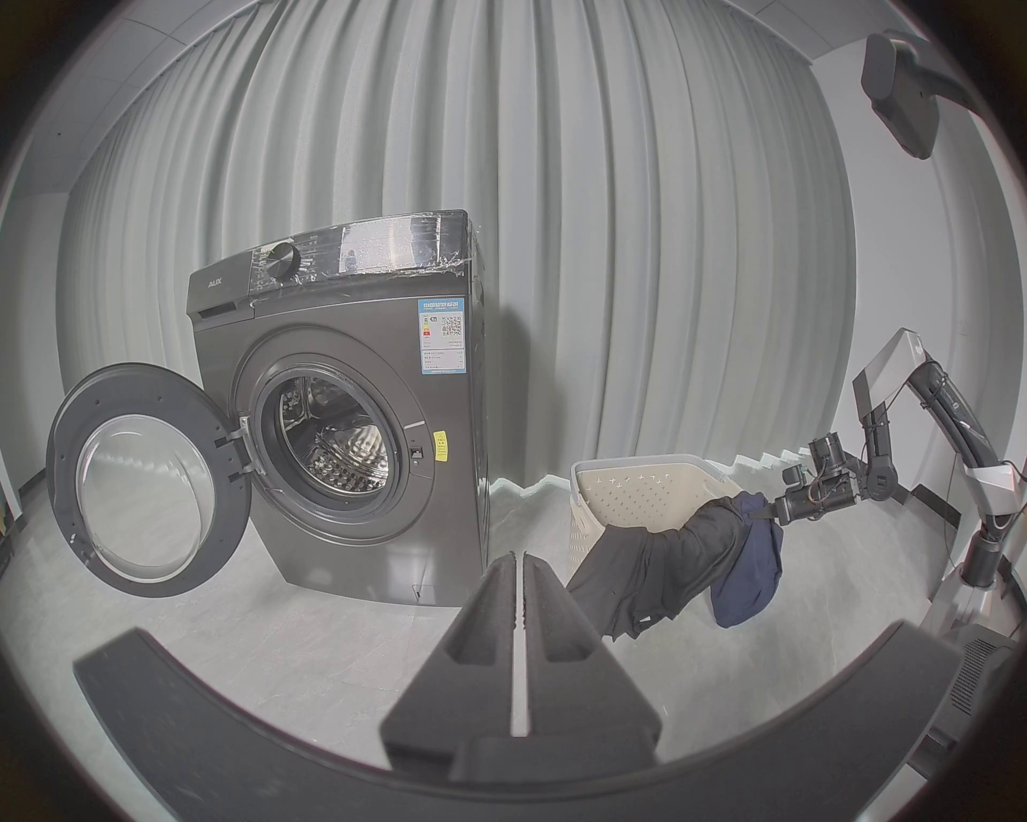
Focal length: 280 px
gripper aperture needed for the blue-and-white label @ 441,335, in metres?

0.068 metres or so.

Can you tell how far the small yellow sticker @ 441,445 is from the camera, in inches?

Its depth is about 17.7 inches.

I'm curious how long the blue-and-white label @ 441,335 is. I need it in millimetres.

Somewhere around 113 millimetres.

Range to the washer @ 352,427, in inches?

30.0 inches or so.

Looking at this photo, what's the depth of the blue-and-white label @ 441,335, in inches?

The depth is 15.4 inches.

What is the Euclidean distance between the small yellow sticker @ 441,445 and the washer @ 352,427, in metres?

About 0.480 metres.

